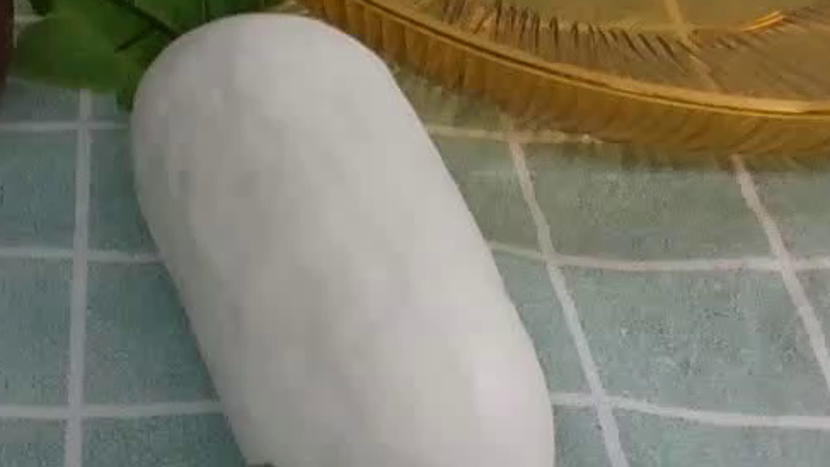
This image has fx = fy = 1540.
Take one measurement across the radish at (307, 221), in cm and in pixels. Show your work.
Actual size ≈ 5.2 cm
Opposite edges: (179, 297), (434, 147)
Size in pixels = √((434 - 179)² + (297 - 147)²) = 296 px
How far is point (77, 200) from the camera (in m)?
0.316
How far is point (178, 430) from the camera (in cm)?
27.3
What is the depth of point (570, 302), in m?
0.301
